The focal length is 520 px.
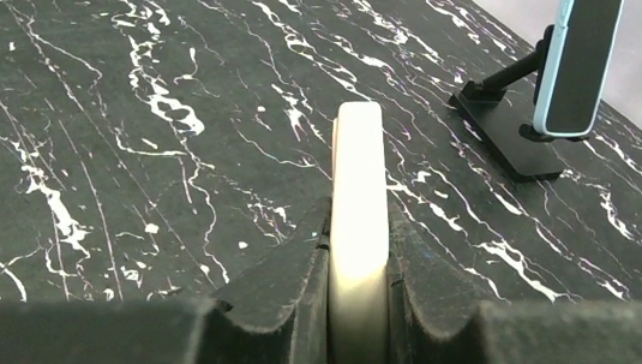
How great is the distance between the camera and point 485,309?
0.034 metres

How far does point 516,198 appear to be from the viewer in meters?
0.424

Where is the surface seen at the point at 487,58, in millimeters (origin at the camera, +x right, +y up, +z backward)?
(202, 150, -605)

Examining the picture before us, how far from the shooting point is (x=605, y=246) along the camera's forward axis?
42.1cm

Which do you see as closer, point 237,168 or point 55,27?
point 237,168

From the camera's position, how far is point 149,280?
0.871 feet

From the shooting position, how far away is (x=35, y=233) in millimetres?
262

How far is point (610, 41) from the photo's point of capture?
0.414 meters

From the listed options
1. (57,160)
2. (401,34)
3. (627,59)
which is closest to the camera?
(57,160)

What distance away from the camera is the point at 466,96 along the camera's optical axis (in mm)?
497

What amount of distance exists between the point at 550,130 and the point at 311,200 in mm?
217

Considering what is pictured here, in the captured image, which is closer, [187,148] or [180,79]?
[187,148]

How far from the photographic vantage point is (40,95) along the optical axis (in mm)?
324

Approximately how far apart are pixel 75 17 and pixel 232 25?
0.406 feet

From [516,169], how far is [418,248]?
0.370 meters

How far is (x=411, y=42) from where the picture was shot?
1.841 ft

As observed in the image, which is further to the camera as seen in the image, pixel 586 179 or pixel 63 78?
pixel 586 179

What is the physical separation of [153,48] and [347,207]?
32.8 centimetres

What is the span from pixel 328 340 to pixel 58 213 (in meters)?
0.219

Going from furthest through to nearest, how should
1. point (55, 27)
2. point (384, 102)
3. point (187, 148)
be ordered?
1. point (384, 102)
2. point (55, 27)
3. point (187, 148)

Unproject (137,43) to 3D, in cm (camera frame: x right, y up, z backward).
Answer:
(-13.5, 10.3, -39.1)

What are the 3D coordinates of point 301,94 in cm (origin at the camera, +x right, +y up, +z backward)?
(-1.5, 7.1, -41.9)

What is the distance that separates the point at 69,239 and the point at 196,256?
0.200 feet
